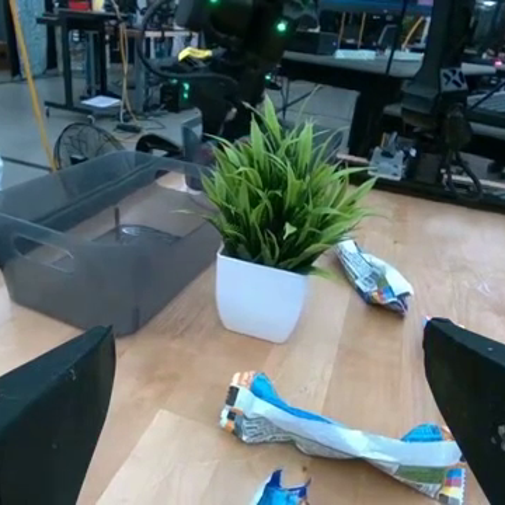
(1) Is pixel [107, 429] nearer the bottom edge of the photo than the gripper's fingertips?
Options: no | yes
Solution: yes
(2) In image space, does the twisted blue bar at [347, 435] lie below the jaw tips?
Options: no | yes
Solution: yes
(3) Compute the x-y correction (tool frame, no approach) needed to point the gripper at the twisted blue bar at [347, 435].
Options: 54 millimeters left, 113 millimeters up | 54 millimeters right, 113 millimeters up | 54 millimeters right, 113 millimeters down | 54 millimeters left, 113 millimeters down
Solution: 54 millimeters right, 113 millimeters down
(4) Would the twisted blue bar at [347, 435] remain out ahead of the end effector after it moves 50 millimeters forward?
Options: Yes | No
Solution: Yes
